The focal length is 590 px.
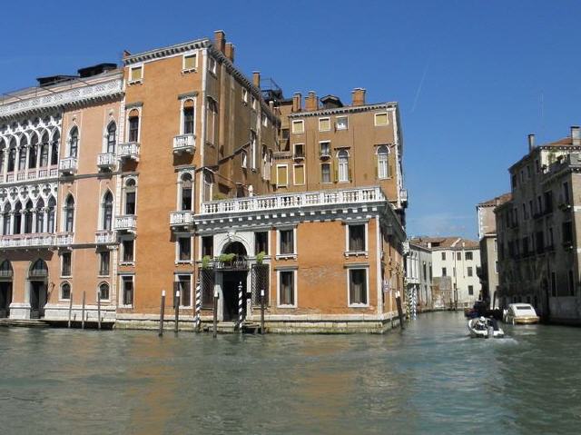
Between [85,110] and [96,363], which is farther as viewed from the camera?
[85,110]

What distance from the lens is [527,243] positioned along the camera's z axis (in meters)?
43.5

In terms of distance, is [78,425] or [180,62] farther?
[180,62]

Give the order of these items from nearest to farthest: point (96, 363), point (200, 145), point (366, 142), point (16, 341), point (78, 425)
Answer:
point (78, 425), point (96, 363), point (16, 341), point (200, 145), point (366, 142)

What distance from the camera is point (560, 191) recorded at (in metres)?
36.6

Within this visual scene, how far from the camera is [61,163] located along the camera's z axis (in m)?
34.6

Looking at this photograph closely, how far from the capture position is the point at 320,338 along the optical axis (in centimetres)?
2506

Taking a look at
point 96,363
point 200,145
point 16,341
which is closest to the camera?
point 96,363

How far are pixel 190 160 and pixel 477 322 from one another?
16.5 m

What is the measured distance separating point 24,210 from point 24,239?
209cm

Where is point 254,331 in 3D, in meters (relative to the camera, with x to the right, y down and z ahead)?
(-1.68, 5.32, 27.55)

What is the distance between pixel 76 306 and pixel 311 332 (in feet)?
48.2

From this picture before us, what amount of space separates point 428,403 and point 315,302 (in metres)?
15.6

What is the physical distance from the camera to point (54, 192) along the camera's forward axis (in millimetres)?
35125

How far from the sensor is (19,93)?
3856 centimetres

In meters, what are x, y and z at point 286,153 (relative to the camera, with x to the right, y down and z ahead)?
(-0.28, -4.44, 40.44)

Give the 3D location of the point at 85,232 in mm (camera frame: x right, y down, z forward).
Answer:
(-11722, 832, 33625)

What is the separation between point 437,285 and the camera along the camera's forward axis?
7388cm

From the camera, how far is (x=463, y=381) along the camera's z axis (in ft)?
46.3

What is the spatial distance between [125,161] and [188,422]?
2507cm

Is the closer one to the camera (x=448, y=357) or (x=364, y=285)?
(x=448, y=357)

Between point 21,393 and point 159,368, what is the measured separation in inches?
172

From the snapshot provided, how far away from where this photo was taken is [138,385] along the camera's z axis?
13.7 m
